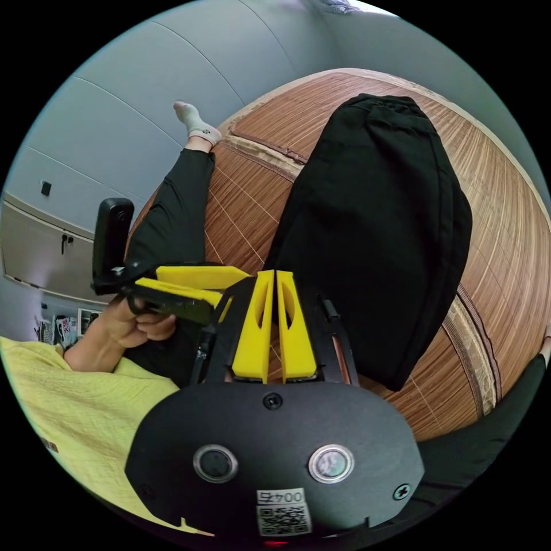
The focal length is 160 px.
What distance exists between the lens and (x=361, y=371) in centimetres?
15.3

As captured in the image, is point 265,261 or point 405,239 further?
point 265,261

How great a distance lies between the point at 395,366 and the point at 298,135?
0.475 metres

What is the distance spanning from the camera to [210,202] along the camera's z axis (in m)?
0.377

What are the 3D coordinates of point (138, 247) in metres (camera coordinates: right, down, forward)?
(-0.253, -0.057, 0.237)

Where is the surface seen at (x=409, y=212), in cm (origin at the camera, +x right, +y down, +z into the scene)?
(18.1, -8.7, 15.6)

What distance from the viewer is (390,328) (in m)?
0.146

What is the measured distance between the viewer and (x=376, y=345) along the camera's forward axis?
0.493ft

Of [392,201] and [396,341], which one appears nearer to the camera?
[396,341]

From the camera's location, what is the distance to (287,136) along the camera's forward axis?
1.002 feet

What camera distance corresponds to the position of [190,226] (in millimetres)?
317

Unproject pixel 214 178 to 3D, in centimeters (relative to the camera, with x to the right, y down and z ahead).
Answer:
(-16.7, -28.6, 39.5)

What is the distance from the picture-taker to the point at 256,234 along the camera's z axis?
279mm

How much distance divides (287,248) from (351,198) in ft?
0.380

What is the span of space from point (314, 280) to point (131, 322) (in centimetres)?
23.5

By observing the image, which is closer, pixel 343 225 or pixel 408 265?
pixel 408 265

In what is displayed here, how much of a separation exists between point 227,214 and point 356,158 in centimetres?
27.7

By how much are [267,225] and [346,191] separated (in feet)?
0.467

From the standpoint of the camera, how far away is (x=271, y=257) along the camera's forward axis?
23.8 cm

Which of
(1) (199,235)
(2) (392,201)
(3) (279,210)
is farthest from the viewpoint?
(1) (199,235)

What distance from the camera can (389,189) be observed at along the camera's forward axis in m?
0.173

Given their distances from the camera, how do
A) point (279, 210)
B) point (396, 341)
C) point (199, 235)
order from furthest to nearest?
point (199, 235) → point (279, 210) → point (396, 341)

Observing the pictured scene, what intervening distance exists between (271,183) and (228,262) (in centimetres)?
17.9
